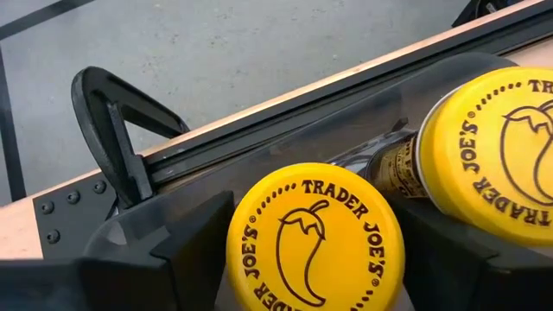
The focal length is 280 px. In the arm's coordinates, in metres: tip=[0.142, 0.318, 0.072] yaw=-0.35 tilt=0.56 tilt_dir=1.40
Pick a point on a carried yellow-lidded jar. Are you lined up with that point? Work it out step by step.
Carried yellow-lidded jar: at (315, 257)
Spot straight below the gripper: (304, 207)
Error right in the picture ~ 0.003 m
Error up in the picture ~ -0.014 m
Picture right, in the arm's axes = (cos(yaw), sin(yaw)) = (cos(-0.35), sin(-0.35)) = (0.939, -0.343)
Picture up, in the arm's axes = (-sin(yaw), cos(yaw)) = (0.343, 0.939)
Move = error right * picture right + error up * picture up = 0.003 * (0.939, -0.343) + (-0.014) * (0.343, 0.939) = (-0.002, -0.014) m
New position = tip + move = (0.142, 0.318) + (-0.002, -0.014) = (0.140, 0.304) m
Length of the move = sqrt((-0.002)**2 + (-0.014)**2) = 0.014 m
Lined up (within 0.02 m)? 0.014 < 0.02, so yes
